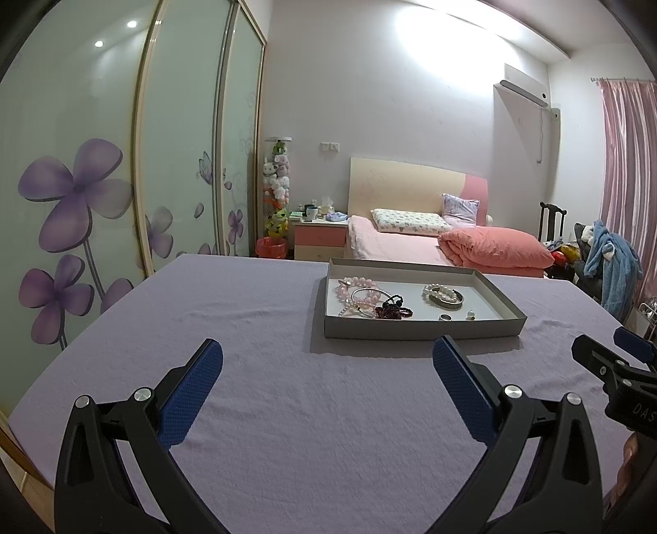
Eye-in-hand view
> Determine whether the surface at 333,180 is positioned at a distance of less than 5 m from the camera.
yes
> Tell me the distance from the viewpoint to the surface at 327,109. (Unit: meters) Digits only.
2.04
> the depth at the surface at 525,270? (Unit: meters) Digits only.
1.22
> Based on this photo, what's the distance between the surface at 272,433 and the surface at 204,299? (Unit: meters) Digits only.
0.27
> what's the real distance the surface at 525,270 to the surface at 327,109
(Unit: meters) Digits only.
2.10
